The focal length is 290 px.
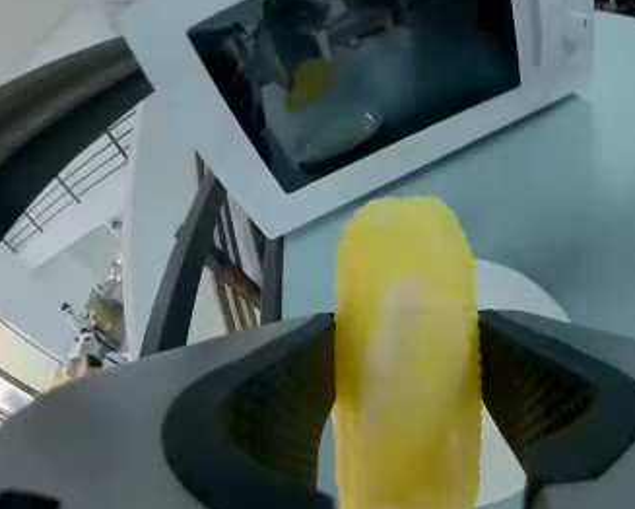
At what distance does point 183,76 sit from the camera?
0.198 meters

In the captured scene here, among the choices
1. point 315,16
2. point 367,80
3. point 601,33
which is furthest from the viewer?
point 601,33

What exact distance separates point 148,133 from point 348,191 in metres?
2.713

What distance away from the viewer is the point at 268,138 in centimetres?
24.6

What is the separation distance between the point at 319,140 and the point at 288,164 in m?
0.036

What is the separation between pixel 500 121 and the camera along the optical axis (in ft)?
0.795

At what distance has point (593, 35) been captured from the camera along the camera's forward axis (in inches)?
6.38

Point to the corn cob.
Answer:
(404,455)

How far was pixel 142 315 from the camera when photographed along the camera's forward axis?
203.7cm

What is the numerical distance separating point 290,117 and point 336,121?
1.63 inches

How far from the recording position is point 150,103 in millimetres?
2385

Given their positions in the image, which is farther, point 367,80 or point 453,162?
point 453,162

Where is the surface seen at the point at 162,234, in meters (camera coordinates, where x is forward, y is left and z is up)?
(2.273, 1.192, 0.112)

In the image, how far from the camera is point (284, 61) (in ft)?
0.657

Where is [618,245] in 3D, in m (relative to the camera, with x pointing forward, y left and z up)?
(0.150, -0.220, -0.009)

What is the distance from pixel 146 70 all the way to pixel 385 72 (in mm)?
193

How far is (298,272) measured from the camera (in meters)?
0.304

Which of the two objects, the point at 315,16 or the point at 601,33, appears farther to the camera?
the point at 601,33
